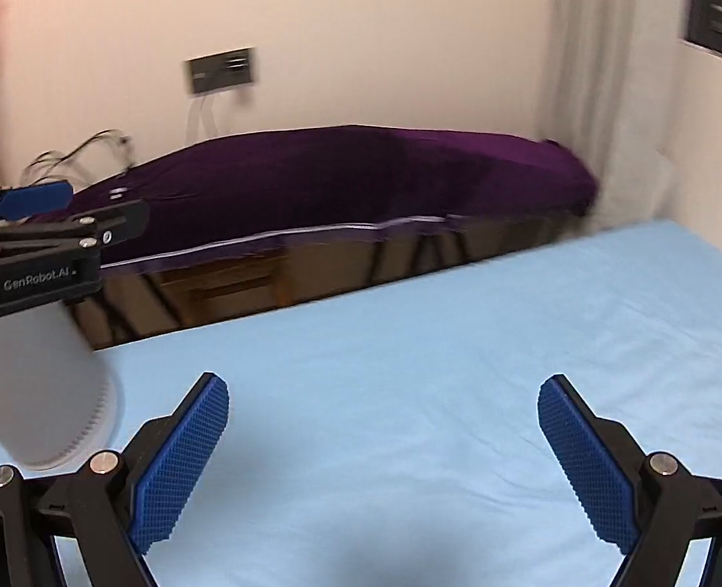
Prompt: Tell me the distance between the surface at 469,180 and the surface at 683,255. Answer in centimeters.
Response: 57.6 cm

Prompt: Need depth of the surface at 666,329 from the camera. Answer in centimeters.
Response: 59.3 cm

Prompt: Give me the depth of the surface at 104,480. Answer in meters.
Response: 0.067 m

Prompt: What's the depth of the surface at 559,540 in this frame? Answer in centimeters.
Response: 37.0 cm

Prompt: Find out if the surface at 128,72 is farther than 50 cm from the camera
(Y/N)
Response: Y

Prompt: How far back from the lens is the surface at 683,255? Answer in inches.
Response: 29.9 in

